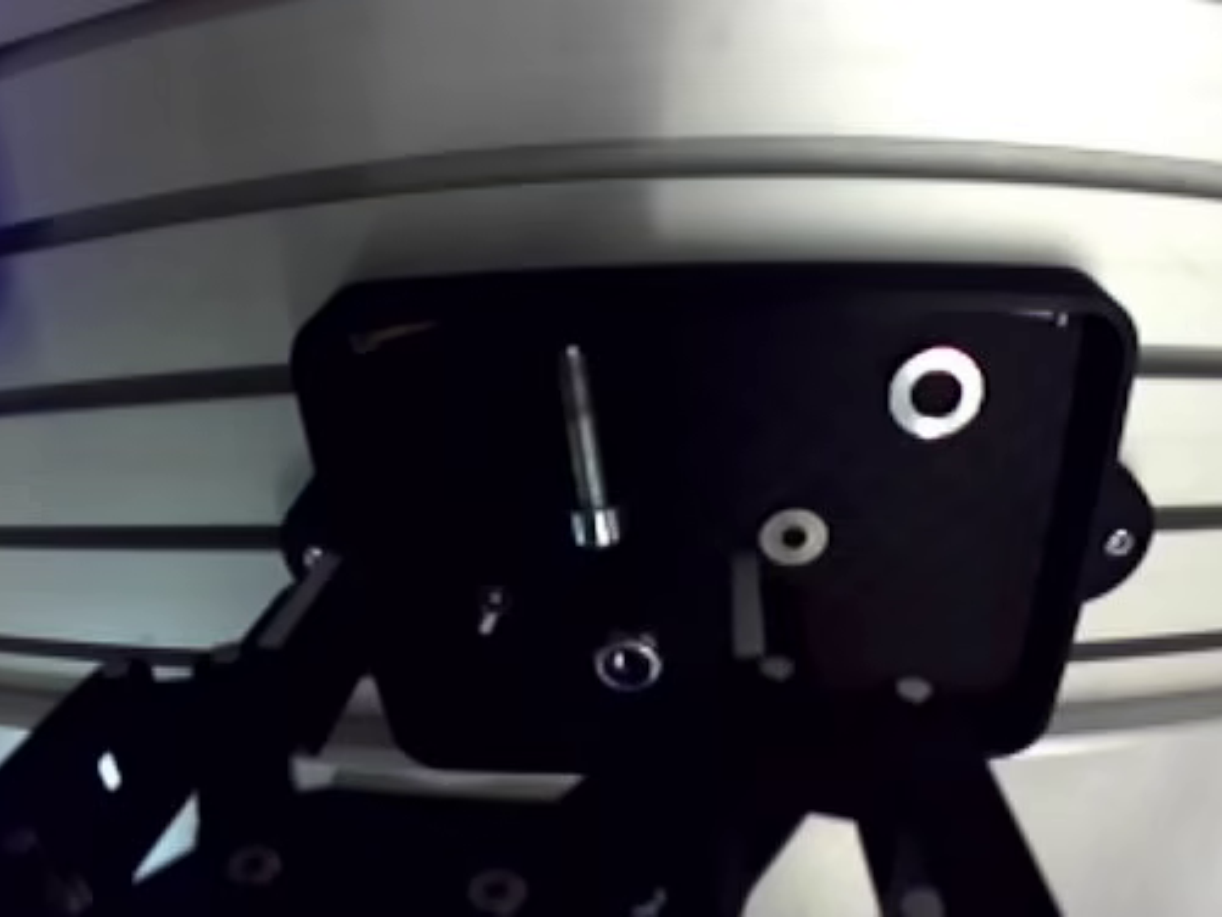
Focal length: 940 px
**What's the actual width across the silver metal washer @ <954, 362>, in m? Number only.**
0.023

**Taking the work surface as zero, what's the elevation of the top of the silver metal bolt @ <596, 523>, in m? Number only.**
0.019

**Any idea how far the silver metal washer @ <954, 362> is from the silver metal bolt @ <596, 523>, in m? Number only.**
0.095

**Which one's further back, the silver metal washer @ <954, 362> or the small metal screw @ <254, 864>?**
silver metal washer

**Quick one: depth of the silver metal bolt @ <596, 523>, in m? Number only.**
0.228

